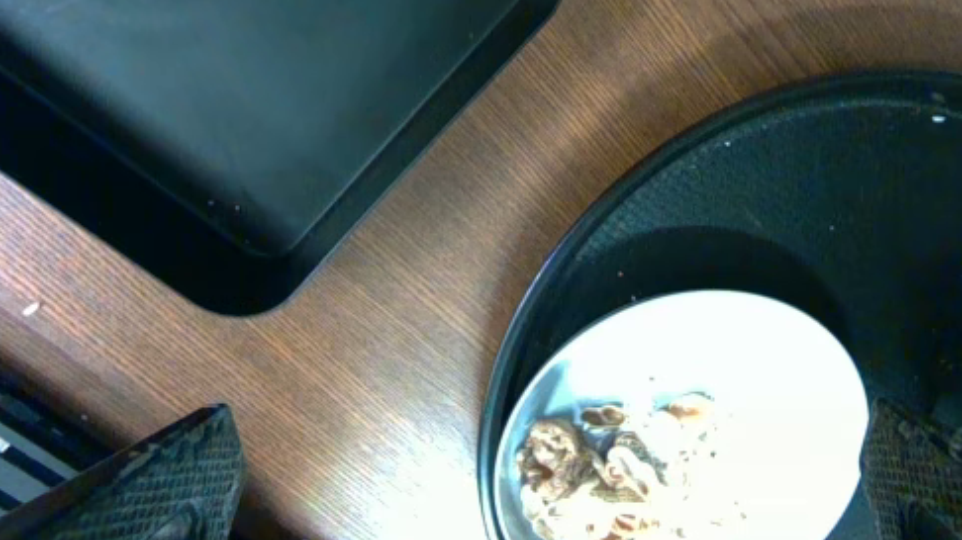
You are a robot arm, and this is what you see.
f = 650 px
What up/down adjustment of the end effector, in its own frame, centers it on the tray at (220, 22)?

up: 3 centimetres

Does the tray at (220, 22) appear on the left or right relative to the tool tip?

left

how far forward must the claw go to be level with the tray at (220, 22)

approx. 18 centimetres

